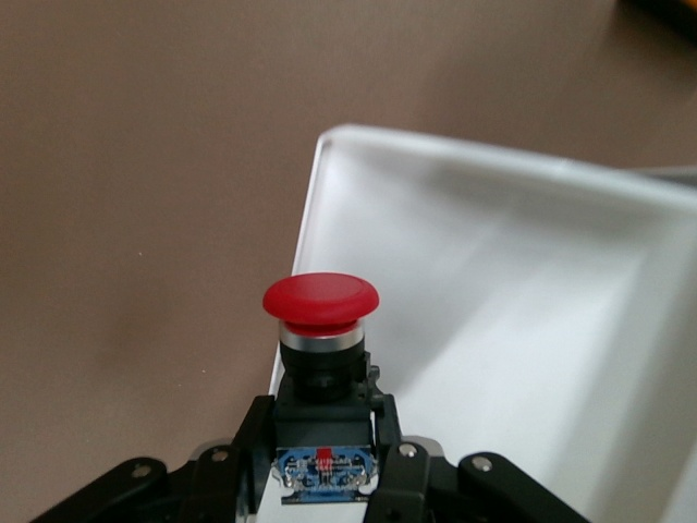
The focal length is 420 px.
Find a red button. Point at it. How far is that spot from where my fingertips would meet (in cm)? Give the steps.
Where the fingertips would meet: at (323, 416), depth ≈ 16.4 cm
Red button: at (318, 304), depth ≈ 13.7 cm
Ahead = object depth - fingertip depth = 13.7 - 16.4 = -2.7 cm
Right of the fingertips ≈ 0.0 cm
Down from the fingertips ≈ -4.6 cm
Straight-line distance = sqrt(ahead^2 + right^2 + down^2) = sqrt((-2.7)^2 + 0.0^2 + (-4.6)^2) = 5.3 cm
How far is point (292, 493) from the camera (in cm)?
14.7
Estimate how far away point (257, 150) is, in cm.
31.5
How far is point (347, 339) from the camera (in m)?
0.138
